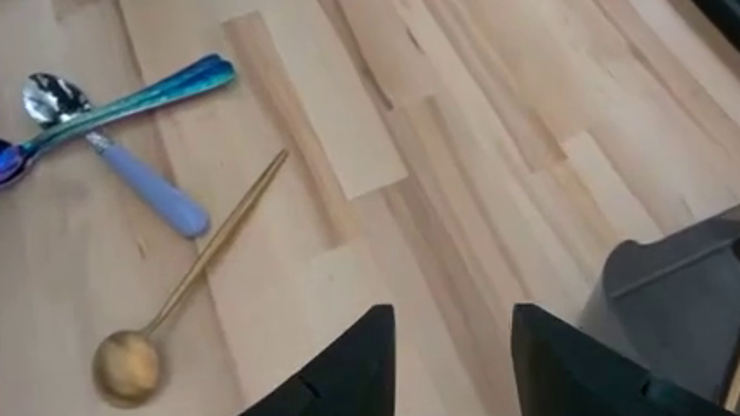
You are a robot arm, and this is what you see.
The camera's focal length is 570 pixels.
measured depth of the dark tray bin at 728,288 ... 302mm
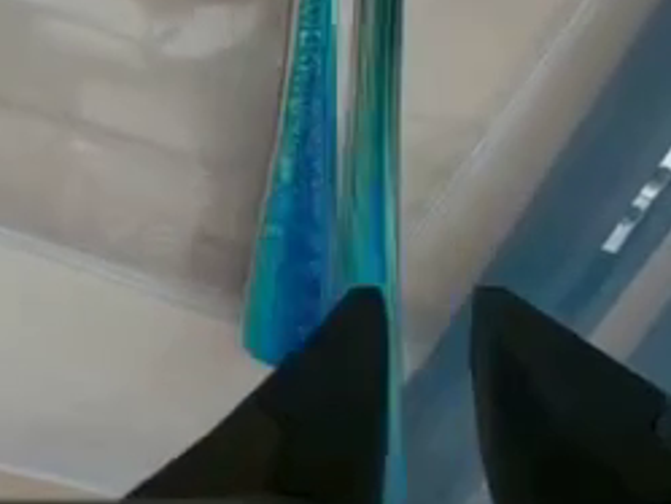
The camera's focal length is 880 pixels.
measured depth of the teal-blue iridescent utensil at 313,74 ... 156mm
